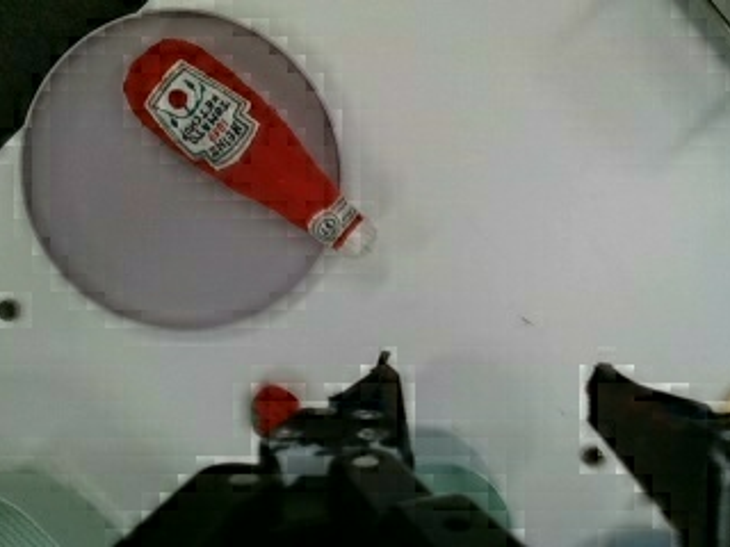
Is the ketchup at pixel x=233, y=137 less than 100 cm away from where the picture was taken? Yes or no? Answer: yes
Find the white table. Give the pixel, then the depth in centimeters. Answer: x=553, y=172, 55.3 cm
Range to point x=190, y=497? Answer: 10.0 cm
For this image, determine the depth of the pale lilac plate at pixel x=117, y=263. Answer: 53.4 cm
